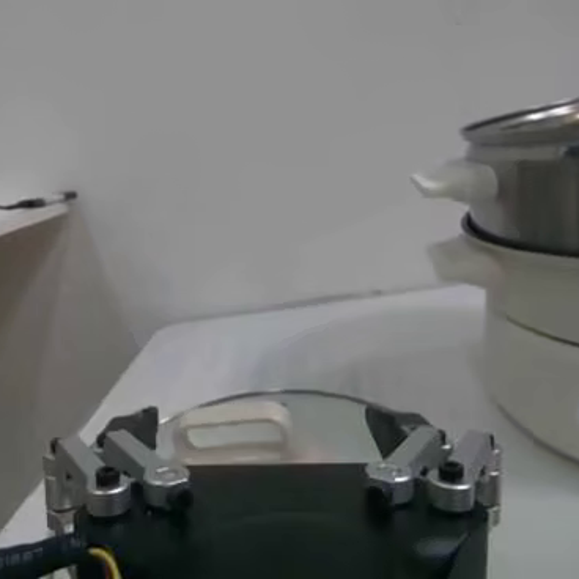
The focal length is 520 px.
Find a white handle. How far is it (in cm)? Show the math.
Position in the image: (463, 180)
Edge pixels: (411, 180), (496, 180)
Size in the image = 496 − 411 = 85 px
Actual size ≈ 5.7 cm
Distance = focal length × actual size ÷ size in the image = 520 × 5.7 ÷ 85 = 34.9 cm
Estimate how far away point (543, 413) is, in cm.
33.8
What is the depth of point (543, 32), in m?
0.596
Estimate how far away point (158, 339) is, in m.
0.723
